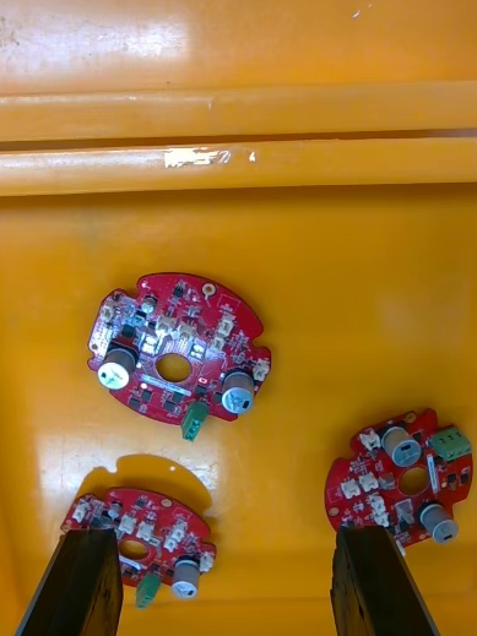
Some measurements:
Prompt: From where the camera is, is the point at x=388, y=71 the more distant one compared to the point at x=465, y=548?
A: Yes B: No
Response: B

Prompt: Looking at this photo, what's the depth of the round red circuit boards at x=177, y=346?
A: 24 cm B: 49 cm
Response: A

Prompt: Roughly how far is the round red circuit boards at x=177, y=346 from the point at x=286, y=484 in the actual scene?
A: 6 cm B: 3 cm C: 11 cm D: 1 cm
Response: C

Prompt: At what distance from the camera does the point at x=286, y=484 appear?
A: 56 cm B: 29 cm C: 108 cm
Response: B

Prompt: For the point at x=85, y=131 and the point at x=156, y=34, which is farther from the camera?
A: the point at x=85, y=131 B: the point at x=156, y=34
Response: B

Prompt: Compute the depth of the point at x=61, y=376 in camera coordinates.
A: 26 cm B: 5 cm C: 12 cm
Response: A

